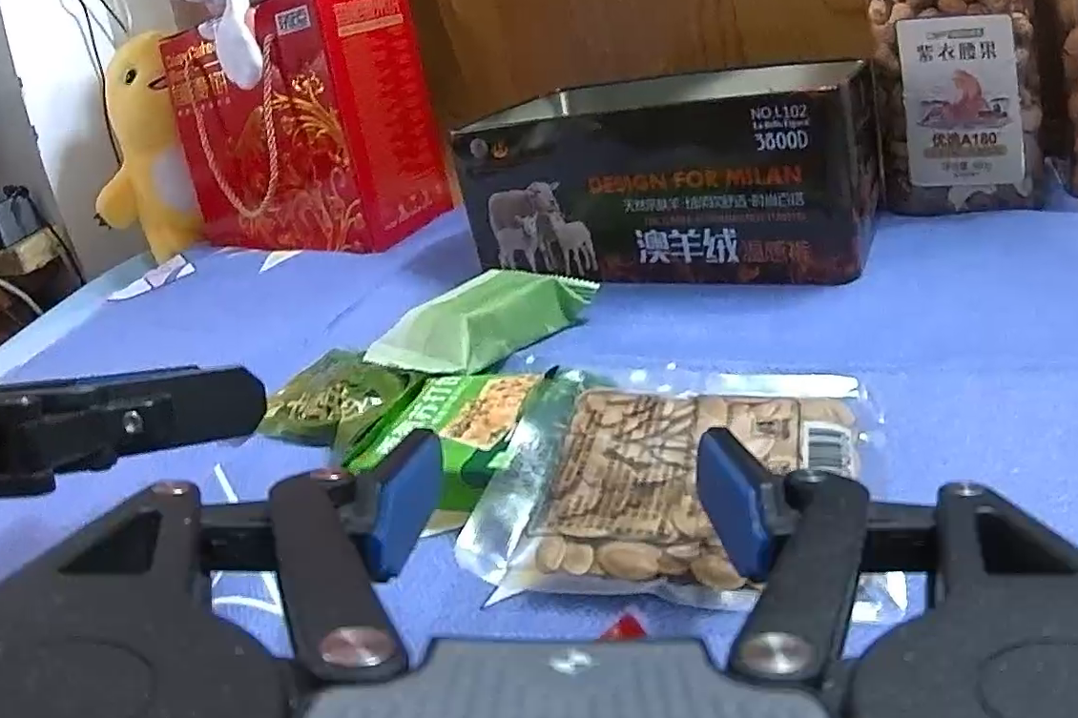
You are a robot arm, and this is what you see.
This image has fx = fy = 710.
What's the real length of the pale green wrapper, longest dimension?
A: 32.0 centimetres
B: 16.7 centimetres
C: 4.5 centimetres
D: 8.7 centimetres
D
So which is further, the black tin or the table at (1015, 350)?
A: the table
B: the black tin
B
